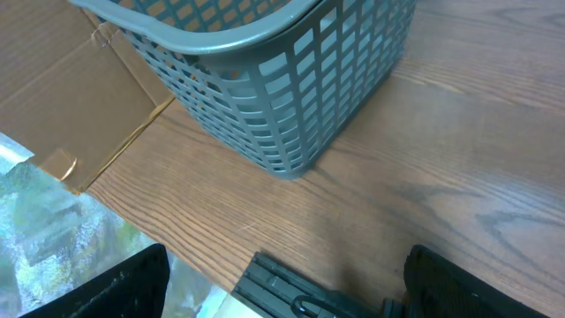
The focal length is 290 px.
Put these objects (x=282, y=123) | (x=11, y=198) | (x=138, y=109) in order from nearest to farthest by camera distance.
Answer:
1. (x=282, y=123)
2. (x=11, y=198)
3. (x=138, y=109)

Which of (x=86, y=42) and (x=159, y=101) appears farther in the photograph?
(x=159, y=101)

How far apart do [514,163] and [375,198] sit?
7.66 inches

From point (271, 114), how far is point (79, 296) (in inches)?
9.08

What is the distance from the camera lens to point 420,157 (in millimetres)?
422

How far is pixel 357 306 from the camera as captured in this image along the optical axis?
0.33 m

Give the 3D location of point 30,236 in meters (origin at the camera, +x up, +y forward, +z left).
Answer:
(-0.130, 0.480, 0.429)

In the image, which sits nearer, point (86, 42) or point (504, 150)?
point (504, 150)

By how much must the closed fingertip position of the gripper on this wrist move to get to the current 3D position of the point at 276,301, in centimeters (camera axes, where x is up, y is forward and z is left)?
(-13.2, 23.8, 0.8)

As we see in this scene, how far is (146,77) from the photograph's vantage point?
540 millimetres

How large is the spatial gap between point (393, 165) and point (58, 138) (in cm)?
52.8

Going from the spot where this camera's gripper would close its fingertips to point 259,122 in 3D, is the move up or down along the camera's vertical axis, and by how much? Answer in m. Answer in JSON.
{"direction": "up", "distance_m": 0.072}

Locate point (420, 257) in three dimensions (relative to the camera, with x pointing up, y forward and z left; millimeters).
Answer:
(-29, 85, -41)

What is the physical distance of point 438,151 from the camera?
1.385 ft

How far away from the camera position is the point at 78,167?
1.630ft

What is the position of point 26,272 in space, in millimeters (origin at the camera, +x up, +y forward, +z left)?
(-197, 495, 449)

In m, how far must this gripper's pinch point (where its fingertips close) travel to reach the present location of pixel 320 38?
0.21

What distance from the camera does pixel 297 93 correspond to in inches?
10.68

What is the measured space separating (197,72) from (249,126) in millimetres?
75

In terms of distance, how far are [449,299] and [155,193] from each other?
19.17 inches

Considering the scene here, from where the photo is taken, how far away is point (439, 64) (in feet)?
1.70

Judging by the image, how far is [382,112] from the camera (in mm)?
481

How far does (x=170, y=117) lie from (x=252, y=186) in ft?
0.84

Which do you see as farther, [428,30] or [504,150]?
[428,30]

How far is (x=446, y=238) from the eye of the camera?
13.98 inches

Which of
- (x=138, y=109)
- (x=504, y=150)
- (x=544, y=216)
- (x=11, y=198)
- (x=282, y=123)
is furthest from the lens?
(x=138, y=109)

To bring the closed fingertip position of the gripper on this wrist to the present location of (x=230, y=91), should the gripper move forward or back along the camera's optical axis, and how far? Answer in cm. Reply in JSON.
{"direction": "forward", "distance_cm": 16.1}
